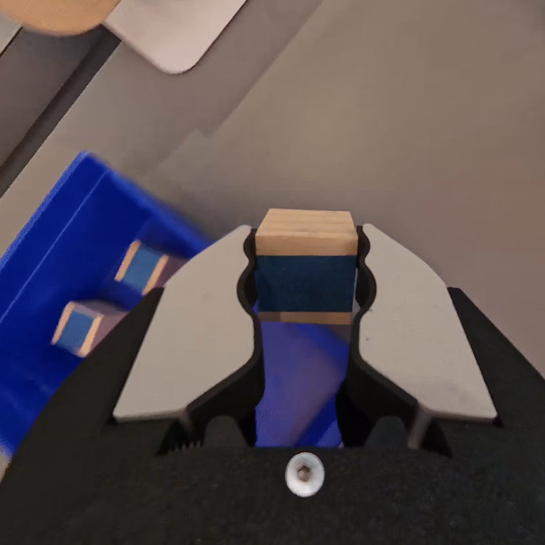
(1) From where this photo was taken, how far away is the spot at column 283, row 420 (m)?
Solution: It's 0.323m away.
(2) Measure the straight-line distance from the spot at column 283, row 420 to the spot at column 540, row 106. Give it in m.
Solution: approx 0.386m
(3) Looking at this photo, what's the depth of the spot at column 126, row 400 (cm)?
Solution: Roughly 6.9cm.
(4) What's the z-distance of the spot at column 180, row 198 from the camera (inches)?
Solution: That's 13.8in.
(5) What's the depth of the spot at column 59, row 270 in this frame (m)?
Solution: That's 0.315m.
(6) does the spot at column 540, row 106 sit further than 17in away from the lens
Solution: No.
